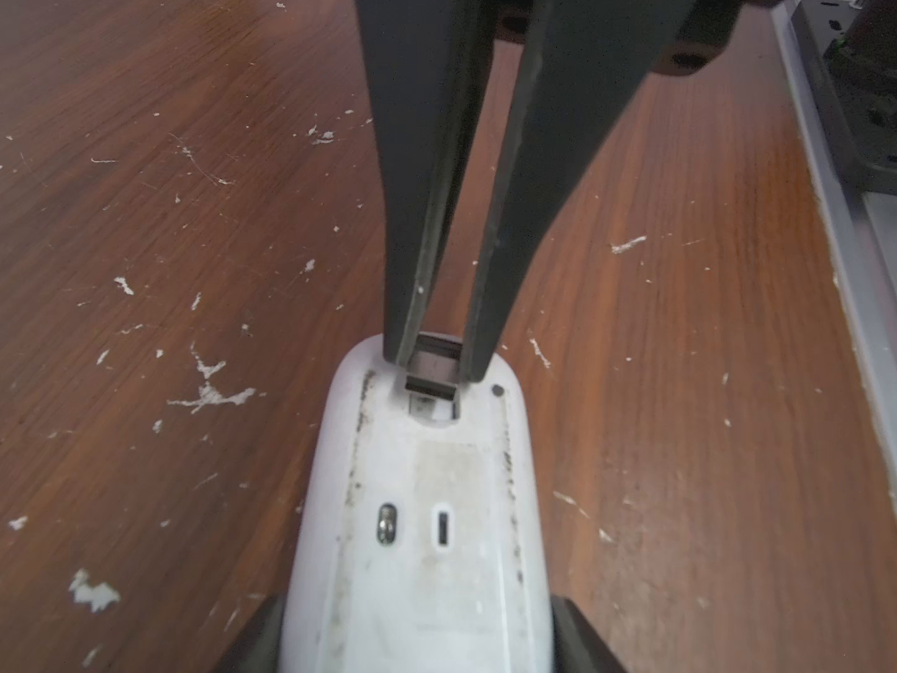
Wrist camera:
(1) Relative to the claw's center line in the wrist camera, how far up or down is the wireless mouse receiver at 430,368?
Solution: 37 mm up
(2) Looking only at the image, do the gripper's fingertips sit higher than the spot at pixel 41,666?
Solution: yes
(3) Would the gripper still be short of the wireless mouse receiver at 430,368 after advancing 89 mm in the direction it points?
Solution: no
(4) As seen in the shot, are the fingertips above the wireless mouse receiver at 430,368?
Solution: no
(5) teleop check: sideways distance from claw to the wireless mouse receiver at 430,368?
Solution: 4 mm to the right
